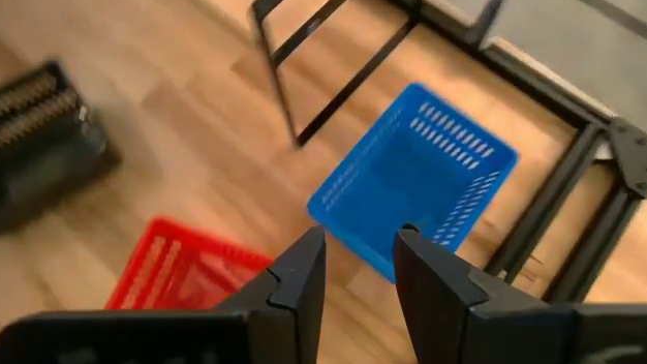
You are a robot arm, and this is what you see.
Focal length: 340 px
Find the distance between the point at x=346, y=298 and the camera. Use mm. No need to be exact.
~309 mm
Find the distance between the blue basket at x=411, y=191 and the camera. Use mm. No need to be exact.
~333 mm
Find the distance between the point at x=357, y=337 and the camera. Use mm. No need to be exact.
~299 mm
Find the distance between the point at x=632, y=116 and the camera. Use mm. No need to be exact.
~349 mm
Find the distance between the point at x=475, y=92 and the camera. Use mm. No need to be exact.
~368 mm
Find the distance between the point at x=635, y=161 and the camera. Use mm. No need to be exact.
~313 mm
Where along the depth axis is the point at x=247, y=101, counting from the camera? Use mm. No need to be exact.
~363 mm
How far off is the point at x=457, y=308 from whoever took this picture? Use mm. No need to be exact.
~64 mm
